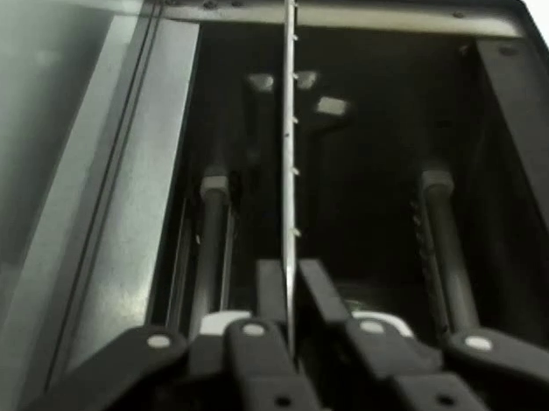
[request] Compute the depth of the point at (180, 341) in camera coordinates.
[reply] about 12.1cm
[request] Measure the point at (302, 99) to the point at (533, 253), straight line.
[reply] about 14.2cm
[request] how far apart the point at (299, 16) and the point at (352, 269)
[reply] about 17.5cm
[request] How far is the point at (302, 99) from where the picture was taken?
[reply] about 34.7cm
